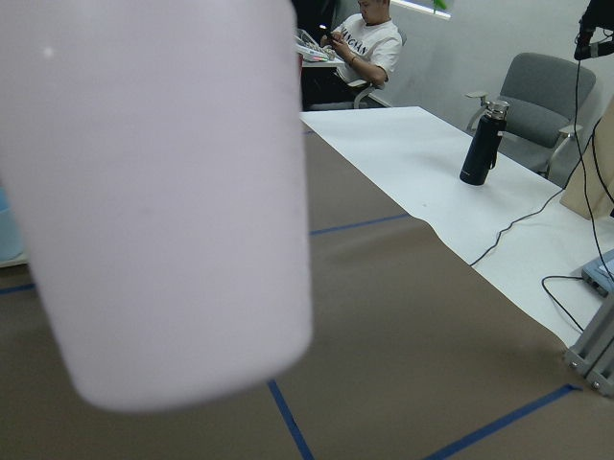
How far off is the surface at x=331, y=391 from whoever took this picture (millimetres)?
509
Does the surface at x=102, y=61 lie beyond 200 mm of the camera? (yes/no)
No
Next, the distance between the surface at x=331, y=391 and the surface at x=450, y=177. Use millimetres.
913
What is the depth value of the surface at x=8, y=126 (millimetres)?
120
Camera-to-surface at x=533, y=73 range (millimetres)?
2417
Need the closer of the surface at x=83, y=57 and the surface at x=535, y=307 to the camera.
surface at x=83, y=57
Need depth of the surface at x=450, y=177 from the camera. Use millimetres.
1269
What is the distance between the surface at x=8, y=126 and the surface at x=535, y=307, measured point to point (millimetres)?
905
